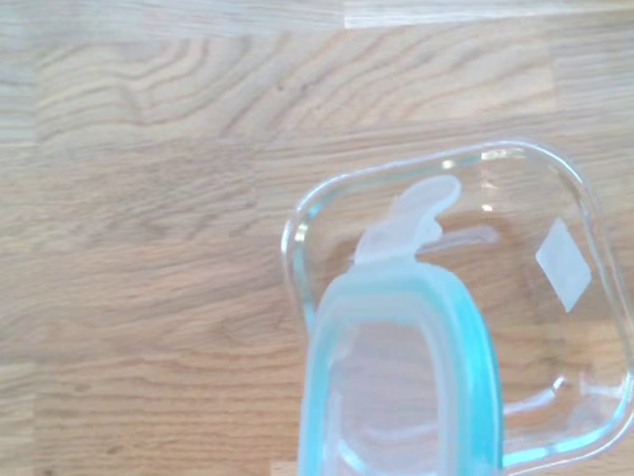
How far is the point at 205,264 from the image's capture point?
14.35 inches

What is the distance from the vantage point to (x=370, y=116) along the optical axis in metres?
0.381

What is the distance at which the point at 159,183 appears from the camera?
1.218ft

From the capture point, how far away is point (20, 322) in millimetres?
357

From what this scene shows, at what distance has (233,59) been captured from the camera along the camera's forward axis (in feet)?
1.262

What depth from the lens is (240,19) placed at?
38.9cm

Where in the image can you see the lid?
(399, 399)

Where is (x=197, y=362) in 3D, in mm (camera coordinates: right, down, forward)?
(-53, 56, 356)

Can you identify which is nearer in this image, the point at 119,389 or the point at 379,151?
the point at 119,389

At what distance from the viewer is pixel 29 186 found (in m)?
0.369

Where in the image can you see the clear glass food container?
(550, 289)

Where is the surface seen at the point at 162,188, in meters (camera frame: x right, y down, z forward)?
(-0.073, -0.023, 0.371)

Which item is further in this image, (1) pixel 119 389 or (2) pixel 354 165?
(2) pixel 354 165

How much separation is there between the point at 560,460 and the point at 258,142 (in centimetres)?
19.9

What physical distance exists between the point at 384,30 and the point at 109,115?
14.1cm

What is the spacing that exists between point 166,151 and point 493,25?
0.571 ft

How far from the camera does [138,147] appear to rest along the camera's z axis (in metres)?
0.375

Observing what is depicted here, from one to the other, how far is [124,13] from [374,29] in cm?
12.3
